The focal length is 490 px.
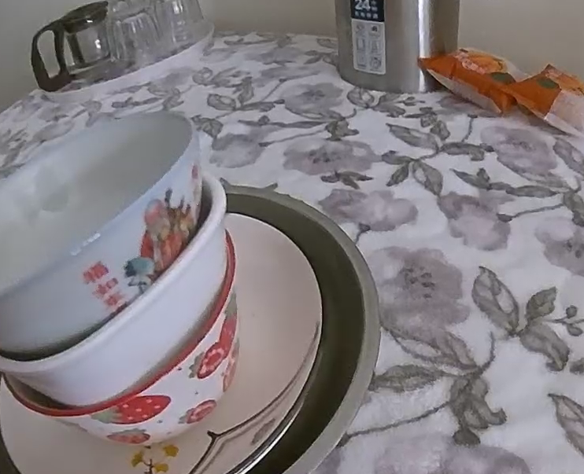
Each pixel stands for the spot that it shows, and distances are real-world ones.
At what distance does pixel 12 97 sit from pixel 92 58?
2.575ft

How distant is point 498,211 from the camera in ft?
1.072

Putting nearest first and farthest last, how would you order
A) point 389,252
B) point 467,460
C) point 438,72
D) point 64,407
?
point 64,407, point 467,460, point 389,252, point 438,72

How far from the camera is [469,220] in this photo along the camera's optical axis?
1.053ft

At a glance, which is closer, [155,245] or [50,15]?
[155,245]

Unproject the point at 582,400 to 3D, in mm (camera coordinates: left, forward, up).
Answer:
(-152, 209, -77)

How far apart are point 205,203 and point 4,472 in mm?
163

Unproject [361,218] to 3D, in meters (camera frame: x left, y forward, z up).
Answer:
(-0.047, 0.332, 0.013)

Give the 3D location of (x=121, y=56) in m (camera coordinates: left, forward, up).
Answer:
(0.235, 0.622, 0.265)

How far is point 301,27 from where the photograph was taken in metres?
0.685

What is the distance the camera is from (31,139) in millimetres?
553

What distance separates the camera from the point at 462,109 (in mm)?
446

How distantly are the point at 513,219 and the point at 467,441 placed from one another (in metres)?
0.176

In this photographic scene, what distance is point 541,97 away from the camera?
397 millimetres

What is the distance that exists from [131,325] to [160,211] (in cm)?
3.6

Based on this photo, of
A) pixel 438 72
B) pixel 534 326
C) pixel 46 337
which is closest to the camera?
pixel 46 337

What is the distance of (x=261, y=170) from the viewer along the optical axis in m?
0.395

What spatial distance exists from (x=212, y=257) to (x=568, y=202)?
288 mm

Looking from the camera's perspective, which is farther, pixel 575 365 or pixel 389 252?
pixel 389 252

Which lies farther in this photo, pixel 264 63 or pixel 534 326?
pixel 264 63

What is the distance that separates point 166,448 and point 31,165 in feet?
0.480

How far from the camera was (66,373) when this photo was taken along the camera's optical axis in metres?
0.135

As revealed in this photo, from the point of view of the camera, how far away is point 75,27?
61.5 centimetres
